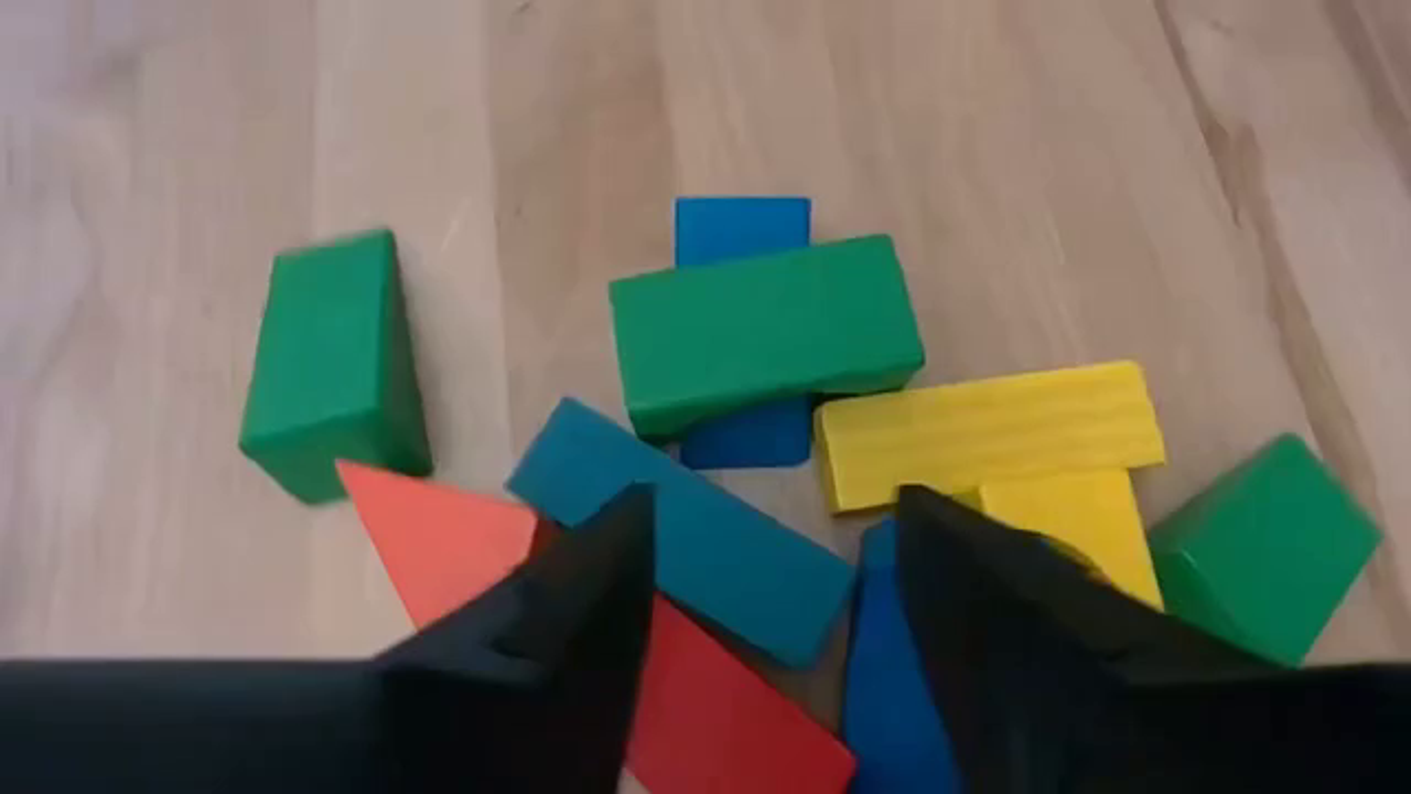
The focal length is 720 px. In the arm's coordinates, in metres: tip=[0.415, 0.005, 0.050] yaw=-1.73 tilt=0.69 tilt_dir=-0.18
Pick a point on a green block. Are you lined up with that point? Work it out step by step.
Green block: pixel (766, 331)
Where the gripper would land if lowered straight down: (760, 560)
Gap right in the image: about 0.000 m
Gap up in the image: about 0.043 m
Image right, in the arm's axes = (cos(yaw), sin(yaw)) = (cos(-1.73), sin(-1.73)) = (-0.159, -0.987)
Image up, in the arm's axes = (-sin(yaw), cos(yaw)) = (0.987, -0.159)
Move = gap right * image right + gap up * image up = 0.000 * (-0.159, -0.987) + 0.043 * (0.987, -0.159) = (0.042, -0.007) m
Goal = tip + move = (0.415, 0.005) + (0.042, -0.007) = (0.457, -0.002) m
Length of the move = sqrt(0.042^2 + (-0.007)^2) = 0.043 m
Lined up (within 0.02 m)? 0.043 >= 0.02, so no
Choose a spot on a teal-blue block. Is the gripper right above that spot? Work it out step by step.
Teal-blue block: pixel (686, 537)
Where the gripper would land if lowered straight down: (760, 560)
Gap right in the image: about -0.015 m
Gap up in the image: about 0.005 m
Image right, in the arm's axes = (cos(yaw), sin(yaw)) = (cos(-1.73), sin(-1.73)) = (-0.159, -0.987)
Image up, in the arm's axes = (-sin(yaw), cos(yaw)) = (0.987, -0.159)
Move = gap right * image right + gap up * image up = -0.015 * (-0.159, -0.987) + 0.005 * (0.987, -0.159) = (0.007, 0.014) m
Goal = tip + move = (0.415, 0.005) + (0.007, 0.014) = (0.422, 0.019) m
Length of the move = sqrt(0.007^2 + 0.014^2) = 0.016 m
Lined up (within 0.02 m)? 0.016 < 0.02, so yes
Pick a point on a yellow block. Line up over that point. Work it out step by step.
Yellow block: pixel (993, 431)
Where the gripper would land if lowered straight down: (760, 560)
Gap right in the image: about 0.049 m
Gap up in the image: about 0.027 m
Image right, in the arm's axes = (cos(yaw), sin(yaw)) = (cos(-1.73), sin(-1.73)) = (-0.159, -0.987)
Image up, in the arm's axes = (-sin(yaw), cos(yaw)) = (0.987, -0.159)
Move = gap right * image right + gap up * image up = 0.049 * (-0.159, -0.987) + 0.027 * (0.987, -0.159) = (0.019, -0.053) m
Goal = tip + move = (0.415, 0.005) + (0.019, -0.053) = (0.434, -0.048) m
Length of the move = sqrt(0.019^2 + (-0.053)^2) = 0.056 m
Lined up before moving (within 0.02 m)? 0.056 >= 0.02, so no
